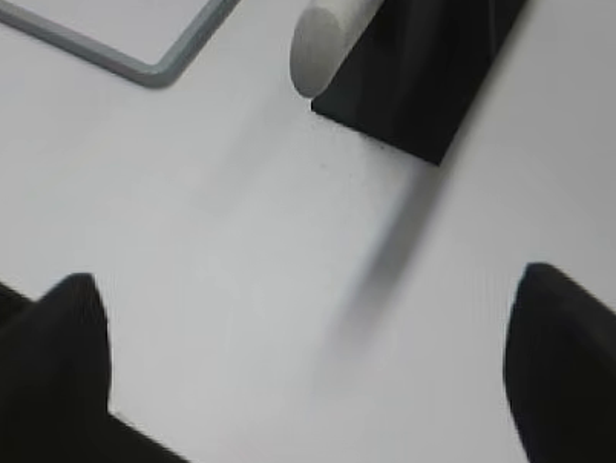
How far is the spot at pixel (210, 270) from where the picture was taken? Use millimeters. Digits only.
366
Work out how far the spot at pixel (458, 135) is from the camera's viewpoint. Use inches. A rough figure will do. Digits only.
16
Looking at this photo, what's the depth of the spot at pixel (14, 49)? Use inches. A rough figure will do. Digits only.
17
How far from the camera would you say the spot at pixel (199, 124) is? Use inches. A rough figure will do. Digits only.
16
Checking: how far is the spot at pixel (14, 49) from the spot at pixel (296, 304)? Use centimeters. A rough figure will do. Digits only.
22
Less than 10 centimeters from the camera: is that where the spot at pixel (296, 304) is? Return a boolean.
false
